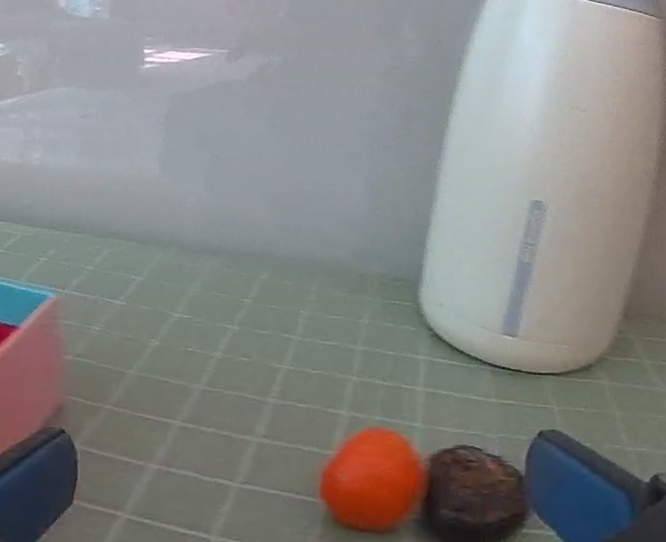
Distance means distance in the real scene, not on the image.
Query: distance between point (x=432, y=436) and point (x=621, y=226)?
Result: Approximately 15.7 cm
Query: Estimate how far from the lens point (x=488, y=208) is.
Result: Approximately 37.3 cm
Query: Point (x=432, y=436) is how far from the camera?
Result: Approximately 32.8 cm
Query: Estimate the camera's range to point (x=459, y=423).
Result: Approximately 34.2 cm
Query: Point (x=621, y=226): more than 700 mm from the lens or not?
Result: No
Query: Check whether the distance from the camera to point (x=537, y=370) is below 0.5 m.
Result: Yes
